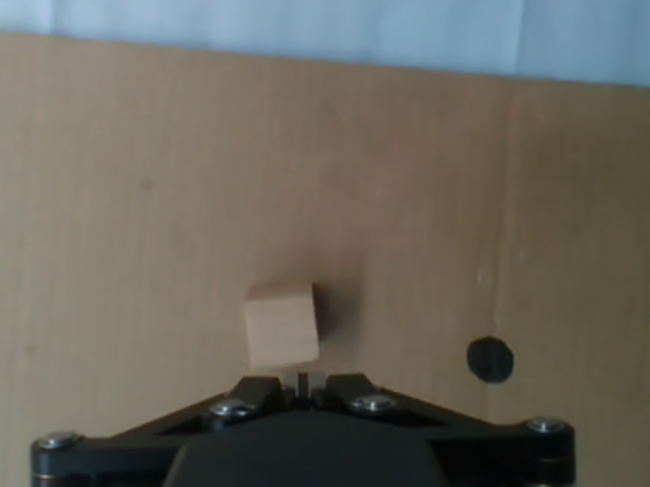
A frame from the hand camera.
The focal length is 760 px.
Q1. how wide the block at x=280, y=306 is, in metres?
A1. about 0.032m

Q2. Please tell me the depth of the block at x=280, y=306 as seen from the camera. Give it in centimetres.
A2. about 35.2cm

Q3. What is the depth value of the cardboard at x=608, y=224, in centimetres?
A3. about 35.6cm

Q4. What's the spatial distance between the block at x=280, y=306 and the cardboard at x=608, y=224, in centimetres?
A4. about 15.6cm

